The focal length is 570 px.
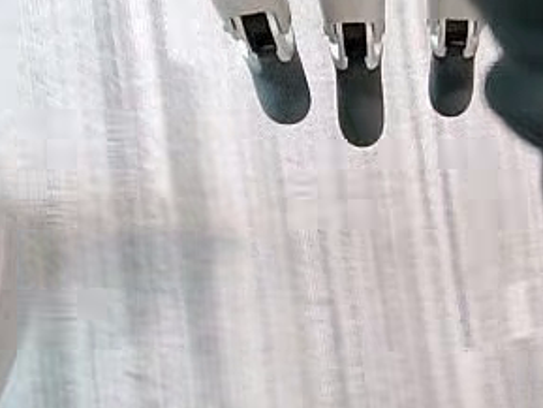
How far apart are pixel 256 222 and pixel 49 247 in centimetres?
18.5

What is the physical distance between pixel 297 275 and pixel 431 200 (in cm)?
18.6

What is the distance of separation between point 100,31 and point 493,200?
0.471 meters

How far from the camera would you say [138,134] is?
0.594m

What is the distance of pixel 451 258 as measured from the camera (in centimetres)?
65.4

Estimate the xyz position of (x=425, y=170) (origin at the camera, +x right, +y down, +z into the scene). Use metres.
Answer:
(0.184, -0.041, 0.660)

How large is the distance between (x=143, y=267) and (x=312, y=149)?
0.210m

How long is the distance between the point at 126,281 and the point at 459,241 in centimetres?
36.8

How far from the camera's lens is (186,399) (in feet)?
1.871

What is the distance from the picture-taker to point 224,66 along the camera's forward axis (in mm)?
622

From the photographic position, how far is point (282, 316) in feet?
1.969

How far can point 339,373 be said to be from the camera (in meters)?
0.605

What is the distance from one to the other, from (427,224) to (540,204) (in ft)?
0.576

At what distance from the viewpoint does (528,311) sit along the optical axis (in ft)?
2.199

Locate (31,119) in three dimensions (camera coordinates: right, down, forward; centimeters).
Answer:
(-21.0, -7.6, 57.7)

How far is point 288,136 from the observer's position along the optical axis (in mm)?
626

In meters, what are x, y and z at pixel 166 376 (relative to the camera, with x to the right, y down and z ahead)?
(-0.095, 0.163, 0.569)

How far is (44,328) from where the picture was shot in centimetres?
55.3
